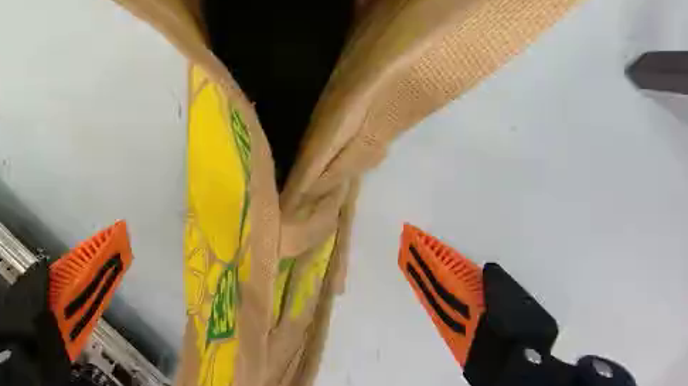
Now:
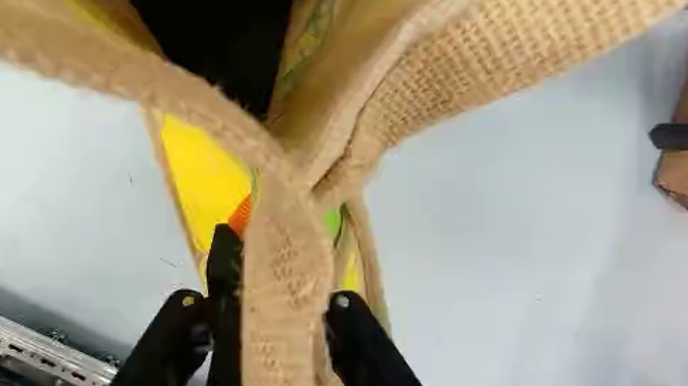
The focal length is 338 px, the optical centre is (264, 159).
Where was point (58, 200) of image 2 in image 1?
[92, 106]
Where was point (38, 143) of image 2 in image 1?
[91, 33]
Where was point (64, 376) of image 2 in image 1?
hidden
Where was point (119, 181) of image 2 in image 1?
[167, 109]
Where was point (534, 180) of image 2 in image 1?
[628, 272]
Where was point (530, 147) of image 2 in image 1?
[641, 235]
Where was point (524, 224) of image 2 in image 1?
[594, 316]
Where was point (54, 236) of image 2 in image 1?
[74, 146]
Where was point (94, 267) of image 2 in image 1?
[105, 195]
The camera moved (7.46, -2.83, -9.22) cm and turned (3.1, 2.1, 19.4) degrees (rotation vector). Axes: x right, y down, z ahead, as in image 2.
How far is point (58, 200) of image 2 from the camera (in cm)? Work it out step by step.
Same point in image 1: (92, 106)
Lens distortion: small
With the camera's turn undone = (92, 106) rotated by (-3.1, -2.1, -19.4) degrees = (72, 186)
Parallax in x = 72 - 58 = 14 px
Pixels from centre = 72 - 264 = -192 px
Depth = (focal length * move right - pixels from centre * move ahead) / parallax = (338 * 7.46 - (-192) * (-9.22)) / 14 = (2521.48 - 1770.24) / 14 = 751.24 / 14 = 53.7 cm
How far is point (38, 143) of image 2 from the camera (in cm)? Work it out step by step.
Same point in image 1: (91, 33)
Lens distortion: small
With the camera's turn undone = (91, 33) rotated by (-3.1, -2.1, -19.4) degrees = (48, 117)
Parallax in y = 117 - 143 = -26 px
Pixels from centre = 117 - 159 = -42 px
Depth = (focal length * move down - pixels from centre * move ahead) / parallax = (338 * (-2.83) - (-42) * (-9.22)) / (-26) = (-956.54 - 387.24) / (-26) = -1343.78 / (-26) = 51.7 cm
